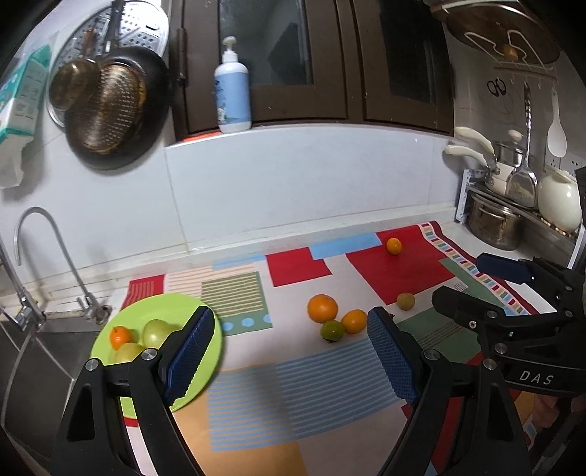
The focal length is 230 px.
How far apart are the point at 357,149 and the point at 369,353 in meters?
0.361

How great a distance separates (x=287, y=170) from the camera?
0.389 m

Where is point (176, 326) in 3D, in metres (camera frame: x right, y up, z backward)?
(-0.169, -0.115, -0.289)

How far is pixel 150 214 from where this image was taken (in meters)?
0.355

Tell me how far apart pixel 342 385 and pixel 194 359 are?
19.0 centimetres

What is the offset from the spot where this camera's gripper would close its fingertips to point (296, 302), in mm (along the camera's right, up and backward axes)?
(10, -47, -205)

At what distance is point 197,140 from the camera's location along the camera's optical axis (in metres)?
0.322

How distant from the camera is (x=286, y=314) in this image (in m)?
0.315

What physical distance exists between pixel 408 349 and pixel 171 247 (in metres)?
0.430

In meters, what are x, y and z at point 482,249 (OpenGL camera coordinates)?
(0.483, -0.001, -0.413)

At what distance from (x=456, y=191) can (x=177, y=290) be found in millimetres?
761

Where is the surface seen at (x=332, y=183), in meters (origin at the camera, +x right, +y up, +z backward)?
(0.082, 0.127, -0.423)

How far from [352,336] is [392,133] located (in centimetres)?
40.4

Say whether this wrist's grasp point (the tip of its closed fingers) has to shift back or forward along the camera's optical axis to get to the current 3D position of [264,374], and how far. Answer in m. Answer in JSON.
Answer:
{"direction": "forward", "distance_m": 0.099}

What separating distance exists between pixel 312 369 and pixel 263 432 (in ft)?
0.307

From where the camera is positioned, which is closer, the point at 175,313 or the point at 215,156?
the point at 175,313

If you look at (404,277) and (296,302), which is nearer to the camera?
(296,302)

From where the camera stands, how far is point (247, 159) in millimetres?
361

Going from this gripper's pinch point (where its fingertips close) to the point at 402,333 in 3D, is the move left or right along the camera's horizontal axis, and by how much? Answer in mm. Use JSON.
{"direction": "right", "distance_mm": 49}

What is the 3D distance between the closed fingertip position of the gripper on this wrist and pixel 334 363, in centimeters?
15.6

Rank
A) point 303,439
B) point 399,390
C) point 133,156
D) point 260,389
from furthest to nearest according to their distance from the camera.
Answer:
point 133,156 → point 260,389 → point 303,439 → point 399,390

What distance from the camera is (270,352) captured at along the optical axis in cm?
25.8

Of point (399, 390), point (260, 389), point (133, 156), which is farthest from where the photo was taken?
point (133, 156)

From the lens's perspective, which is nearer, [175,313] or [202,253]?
[175,313]

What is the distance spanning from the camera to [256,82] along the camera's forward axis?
356mm

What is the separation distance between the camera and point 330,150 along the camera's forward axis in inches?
15.32

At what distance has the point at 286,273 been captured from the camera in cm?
39.7
